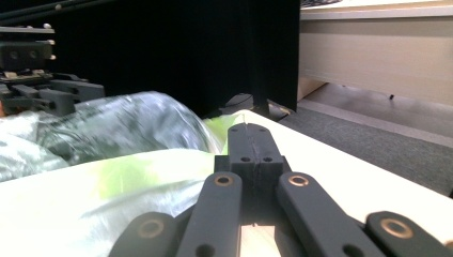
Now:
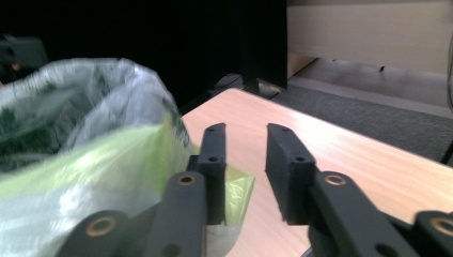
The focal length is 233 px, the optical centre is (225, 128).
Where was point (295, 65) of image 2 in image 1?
[305, 89]
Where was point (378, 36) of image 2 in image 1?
[388, 66]
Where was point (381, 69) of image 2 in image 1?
[391, 97]
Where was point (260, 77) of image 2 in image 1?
[270, 98]
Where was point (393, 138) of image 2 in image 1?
[402, 166]
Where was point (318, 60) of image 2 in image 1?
[328, 85]
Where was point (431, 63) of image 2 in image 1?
[440, 95]
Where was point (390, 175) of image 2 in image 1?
[391, 199]
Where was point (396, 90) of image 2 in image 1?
[406, 119]
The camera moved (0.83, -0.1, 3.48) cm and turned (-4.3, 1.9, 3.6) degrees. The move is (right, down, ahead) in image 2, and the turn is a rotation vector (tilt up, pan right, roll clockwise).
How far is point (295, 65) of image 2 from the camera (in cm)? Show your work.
In image 1: (305, 89)
Lens distortion: small
Corrected for the turn = (305, 89) rotated by (4.3, -1.9, -3.6) degrees = (295, 67)
Parallax in y = 67 - 65 = 2 px, too small to triangulate
Depth ~ 199.1 cm
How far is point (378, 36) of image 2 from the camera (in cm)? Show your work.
In image 1: (388, 66)
Lens distortion: small
Corrected for the turn = (388, 66) rotated by (4.3, -1.9, -3.6) degrees = (376, 38)
Parallax in x = 376 - 378 = -2 px, too small to triangulate
Depth ~ 128.8 cm
